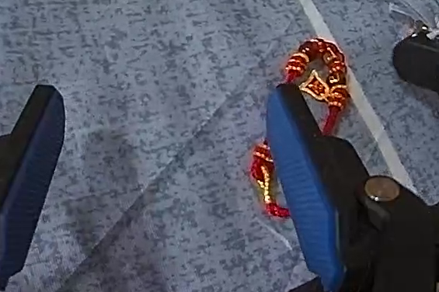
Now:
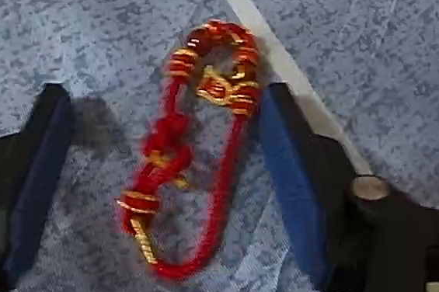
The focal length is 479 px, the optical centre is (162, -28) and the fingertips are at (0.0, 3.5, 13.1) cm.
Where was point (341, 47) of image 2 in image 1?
[385, 72]
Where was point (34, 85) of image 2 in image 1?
[170, 52]
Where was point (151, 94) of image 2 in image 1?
[259, 76]
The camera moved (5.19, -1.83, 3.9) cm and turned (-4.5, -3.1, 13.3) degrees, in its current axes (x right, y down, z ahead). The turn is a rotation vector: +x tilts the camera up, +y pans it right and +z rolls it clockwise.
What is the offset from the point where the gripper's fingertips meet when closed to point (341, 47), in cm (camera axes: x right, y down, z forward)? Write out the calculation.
Same point in image 1: (385, 72)
Lens distortion: too large to triangulate
Depth by eye ~ 13.4 cm
Right of the camera ~ 5.3 cm
Down from the camera ~ 2.2 cm
From the fingertips = (right, down, depth) - fingertips = (5.3, 2.2, 13.4) - (0.0, 3.5, 13.1) = (5.3, -1.3, 0.3) cm
Would the fingertips close on that exact spot? no
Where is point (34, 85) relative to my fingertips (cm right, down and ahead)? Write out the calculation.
Same point in image 1: (170, 52)
Lens distortion: small
Corrected for the turn = (170, 52) rotated by (4.5, 3.1, -13.3) degrees = (209, 7)
Disparity in x = 209 - 34 = 175 px
Pixels from centre = 209 - 162 = 47 px
Depth = (focal length * move right - pixels from centre * move ahead) / disparity = (479 * 5.19 - 47 * 3.9) / 175 = (2486.01 - 183.3) / 175 = 2302.71 / 175 = 13.2 cm
Right of the camera ~ -3.7 cm
Down from the camera ~ 3.3 cm
From the fingertips = (right, down, depth) - fingertips = (-3.7, 3.3, 13.2) - (0.0, 3.5, 13.1) = (-3.7, -0.2, 0.1) cm
Would the fingertips close on that exact spot? maybe
